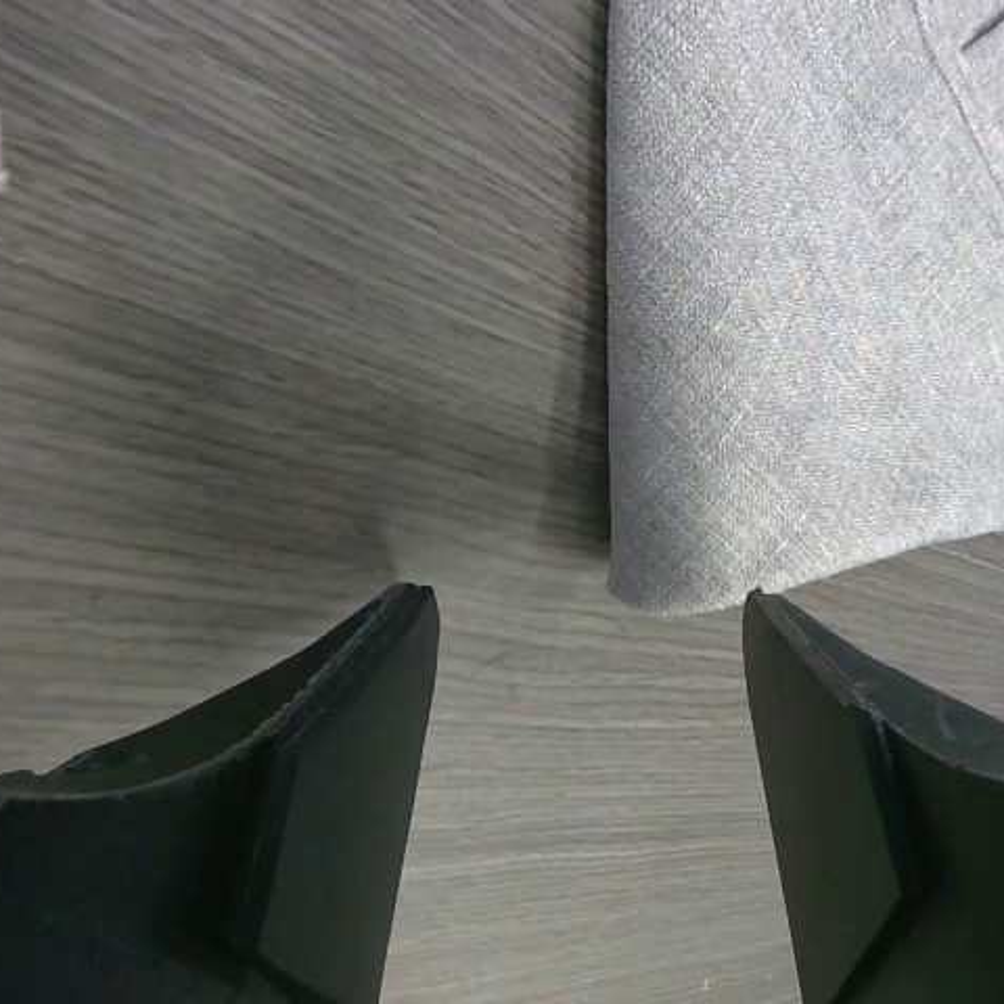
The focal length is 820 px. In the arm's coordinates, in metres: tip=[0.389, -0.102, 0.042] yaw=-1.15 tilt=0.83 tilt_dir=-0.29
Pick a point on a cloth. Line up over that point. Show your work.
Cloth: at (890, 210)
Spot straight below the gripper: (508, 561)
Error right in the picture ≈ 0.099 m
Error up in the picture ≈ 0.072 m
Picture right, in the arm's axes = (cos(yaw), sin(yaw)) = (cos(-1.15), sin(-1.15)) = (0.408, -0.913)
Picture up, in the arm's axes = (-sin(yaw), cos(yaw)) = (0.913, 0.408)
Move = error right × picture right + error up × picture up = 0.099 × (0.408, -0.913) + 0.072 × (0.913, 0.408) = (0.106, -0.061) m
New position = tip + move = (0.389, -0.102) + (0.106, -0.061) = (0.495, -0.163) m
Length of the move = √(0.106² + (-0.061)²) = 0.122 m
Lined up before moving (within 0.02 m)? 0.122 ≥ 0.02, so no
